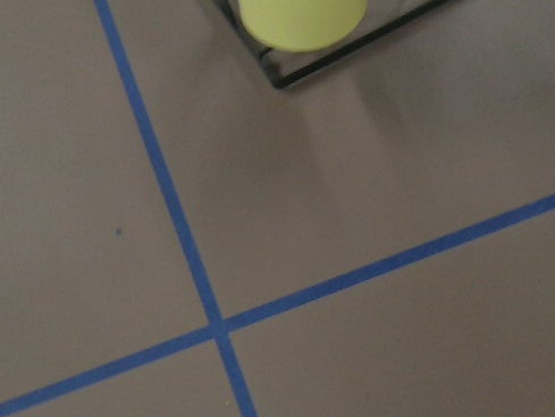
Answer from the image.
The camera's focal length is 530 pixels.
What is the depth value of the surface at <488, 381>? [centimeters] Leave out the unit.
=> 34.3
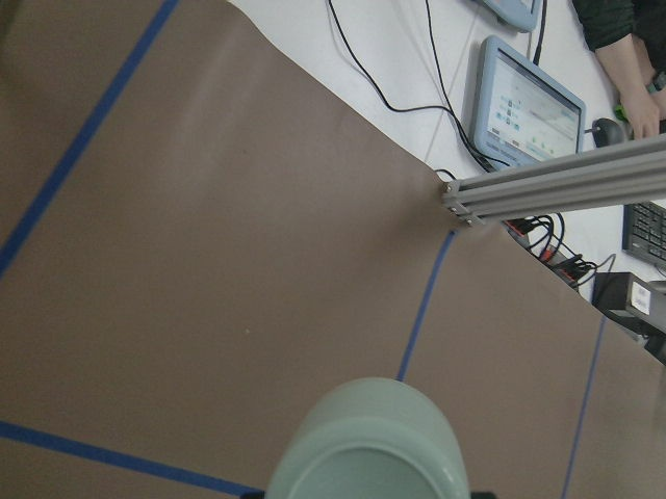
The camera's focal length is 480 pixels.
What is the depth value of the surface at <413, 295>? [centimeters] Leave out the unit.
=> 56.8
